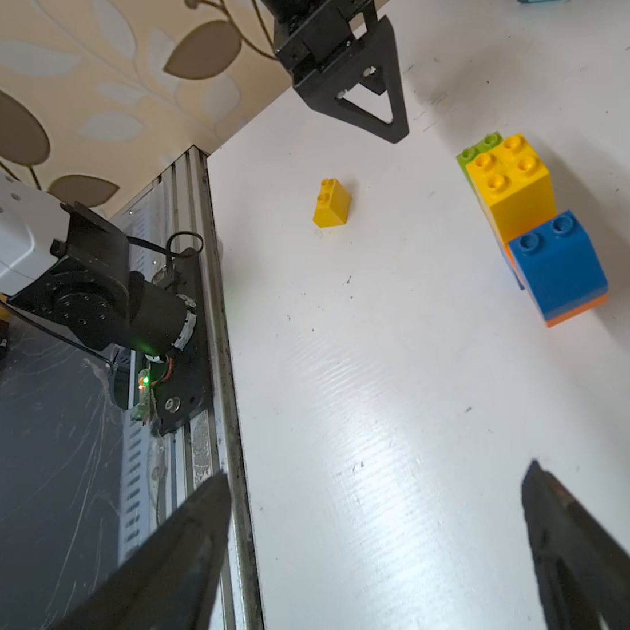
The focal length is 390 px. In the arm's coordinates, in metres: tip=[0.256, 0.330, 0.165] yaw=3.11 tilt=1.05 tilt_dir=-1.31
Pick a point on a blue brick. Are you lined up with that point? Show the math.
Blue brick: pixel (554, 256)
Where the gripper would land, going straight down: (494, 512)
Offset right in the picture ~ 0.057 m
Offset up in the picture ~ 0.097 m
Picture right, in the arm's axes = (cos(yaw), sin(yaw)) = (cos(3.11), sin(3.11)) = (-1.000, 0.032)
Picture up, in the arm's axes = (-sin(yaw), cos(yaw)) = (-0.032, -1.000)
Move = offset right * picture right + offset up * picture up = 0.057 * (-1.000, 0.032) + 0.097 * (-0.032, -1.000) = (-0.060, -0.095) m
Target = tip + move = (0.256, 0.330) + (-0.060, -0.095) = (0.196, 0.235) m
Length of the move = sqrt((-0.060)**2 + (-0.095)**2) = 0.112 m
Lined up (within 0.02 m)? 0.112 >= 0.02, so no
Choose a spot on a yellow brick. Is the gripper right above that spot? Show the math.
Yellow brick: pixel (333, 202)
Where the gripper would land, going straight down: (494, 512)
Offset right in the picture ~ -0.106 m
Offset up in the picture ~ 0.233 m
Picture right, in the arm's axes = (cos(yaw), sin(yaw)) = (cos(3.11), sin(3.11)) = (-1.000, 0.032)
Picture up, in the arm's axes = (-sin(yaw), cos(yaw)) = (-0.032, -1.000)
Move = offset right * picture right + offset up * picture up = -0.106 * (-1.000, 0.032) + 0.233 * (-0.032, -1.000) = (0.099, -0.236) m
Target = tip + move = (0.256, 0.330) + (0.099, -0.236) = (0.355, 0.094) m
Length of the move = sqrt(0.099**2 + (-0.236)**2) = 0.256 m
Lined up (within 0.02 m)? 0.256 >= 0.02, so no
